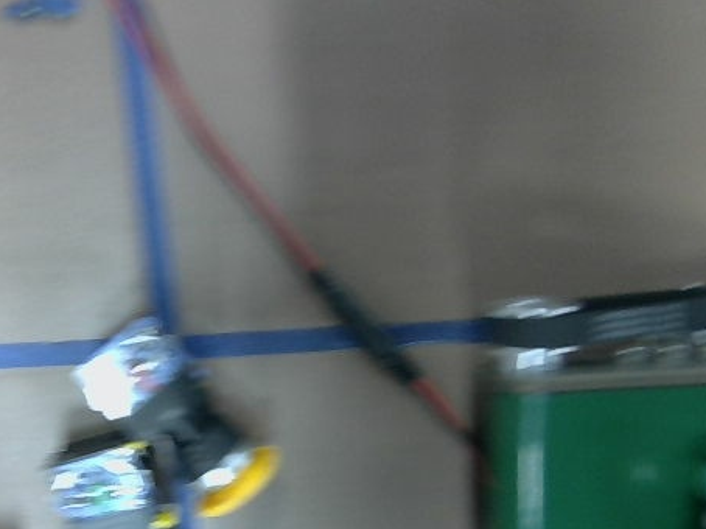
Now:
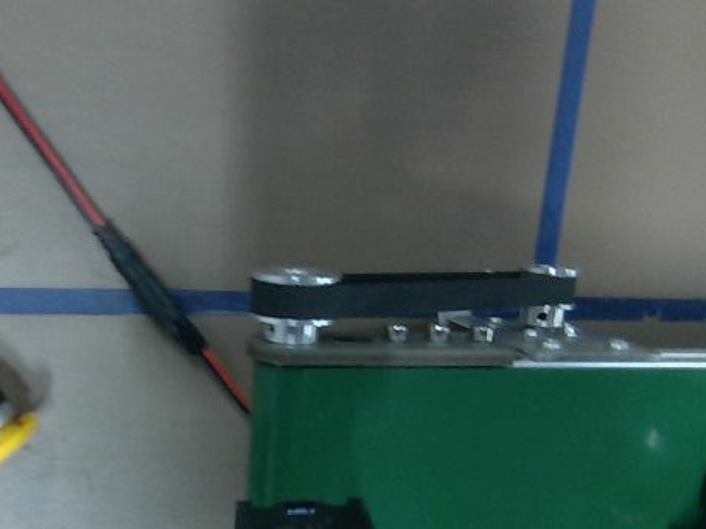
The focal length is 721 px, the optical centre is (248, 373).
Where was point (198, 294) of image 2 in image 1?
[407, 327]
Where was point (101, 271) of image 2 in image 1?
[317, 311]
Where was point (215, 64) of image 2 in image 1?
[413, 110]
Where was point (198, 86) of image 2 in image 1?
[398, 132]
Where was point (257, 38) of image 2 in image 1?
[451, 80]
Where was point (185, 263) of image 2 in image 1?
[395, 296]
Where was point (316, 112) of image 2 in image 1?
[512, 141]
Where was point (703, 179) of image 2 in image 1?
out of view
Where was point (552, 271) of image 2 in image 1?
out of view
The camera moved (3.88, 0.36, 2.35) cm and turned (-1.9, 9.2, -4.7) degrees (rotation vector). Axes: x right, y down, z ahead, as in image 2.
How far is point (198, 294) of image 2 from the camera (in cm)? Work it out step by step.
In image 1: (407, 327)
Lens distortion: small
With the camera's turn undone = (407, 327) rotated by (1.9, -9.2, 4.7) degrees = (293, 312)
Parallax in x = 293 - 198 = 95 px
Pixels from centre = 293 - 248 = 45 px
Depth = (focal length * move right - pixels from centre * move ahead) / parallax = (721 * 3.88 - 45 * 2.35) / 95 = (2797.48 - 105.75) / 95 = 2691.73 / 95 = 28.3 cm
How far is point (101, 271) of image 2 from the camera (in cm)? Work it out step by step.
In image 1: (317, 311)
Lens distortion: small
With the camera's turn undone = (317, 311) rotated by (1.9, -9.2, 4.7) degrees = (207, 288)
Parallax in x = 207 - 101 = 106 px
Pixels from centre = 207 - 248 = -41 px
Depth = (focal length * move right - pixels from centre * move ahead) / parallax = (721 * 3.88 - (-41) * 2.35) / 106 = (2797.48 - (-96.35)) / 106 = 2893.83 / 106 = 27.3 cm
